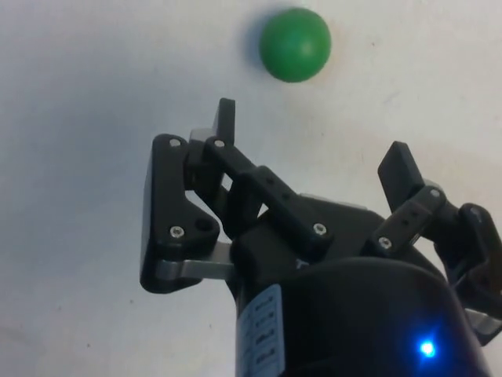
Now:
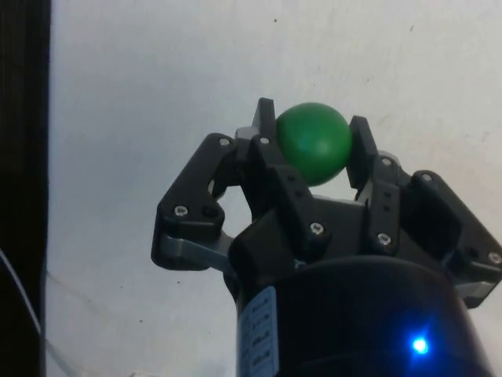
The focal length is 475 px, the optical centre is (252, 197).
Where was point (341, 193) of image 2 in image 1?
[333, 192]
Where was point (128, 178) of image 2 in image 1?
[53, 178]
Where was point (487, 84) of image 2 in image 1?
out of view
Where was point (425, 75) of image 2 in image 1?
[449, 37]
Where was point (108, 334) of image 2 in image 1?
[50, 360]
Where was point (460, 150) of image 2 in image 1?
[485, 136]
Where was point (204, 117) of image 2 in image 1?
[150, 97]
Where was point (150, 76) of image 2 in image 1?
[69, 41]
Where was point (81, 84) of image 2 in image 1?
out of view
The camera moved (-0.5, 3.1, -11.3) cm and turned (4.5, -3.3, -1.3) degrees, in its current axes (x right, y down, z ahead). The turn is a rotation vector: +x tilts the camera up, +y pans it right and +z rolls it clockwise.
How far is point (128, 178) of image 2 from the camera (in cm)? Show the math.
In image 1: (53, 178)
Lens distortion: small
Corrected for the turn = (53, 178) rotated by (-4.5, 3.3, 1.3) degrees = (85, 211)
Shift in x = 85 - 128 = -43 px
Pixels from centre = 85 - 252 = -167 px
Depth = (focal length * move right - pixels from centre * move ahead) / shift = (475 * (-0.5) - (-167) * (-11.3)) / (-43) = (-237.5 - 1887.1) / (-43) = -2124.6 / (-43) = 49.4 cm
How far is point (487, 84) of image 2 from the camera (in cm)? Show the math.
In image 1: out of view, so can't triangulate
Depth ~ 43.0 cm
